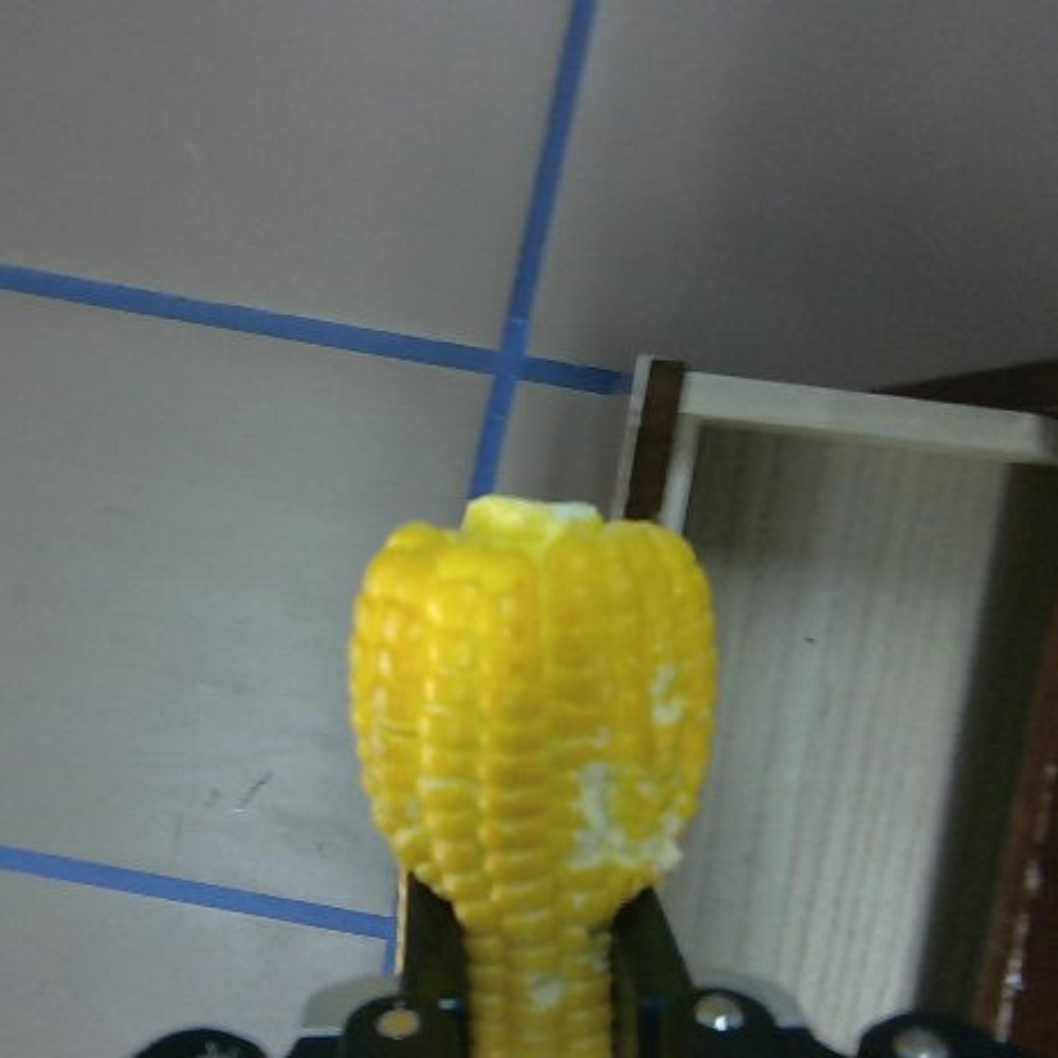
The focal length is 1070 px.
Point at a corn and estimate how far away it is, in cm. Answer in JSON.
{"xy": [536, 655], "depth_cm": 12.9}
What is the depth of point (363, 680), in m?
0.142
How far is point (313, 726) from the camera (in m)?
0.458
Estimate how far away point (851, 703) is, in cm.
42.7
